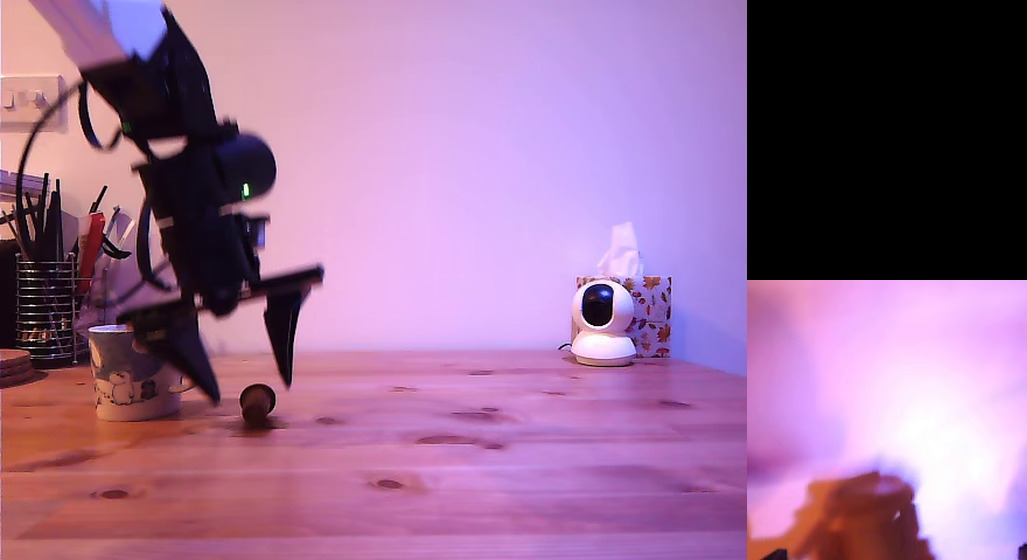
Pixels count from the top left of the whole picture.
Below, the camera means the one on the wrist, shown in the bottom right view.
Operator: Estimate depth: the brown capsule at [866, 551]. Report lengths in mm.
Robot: roughly 153 mm
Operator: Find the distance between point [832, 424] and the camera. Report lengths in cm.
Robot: roughly 15.1 cm
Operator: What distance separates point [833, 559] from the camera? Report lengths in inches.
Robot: roughly 6.0 in
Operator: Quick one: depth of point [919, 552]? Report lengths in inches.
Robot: roughly 6.2 in
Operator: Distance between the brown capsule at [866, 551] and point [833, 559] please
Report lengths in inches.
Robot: roughly 0.4 in
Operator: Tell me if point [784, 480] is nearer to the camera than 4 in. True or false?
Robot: false
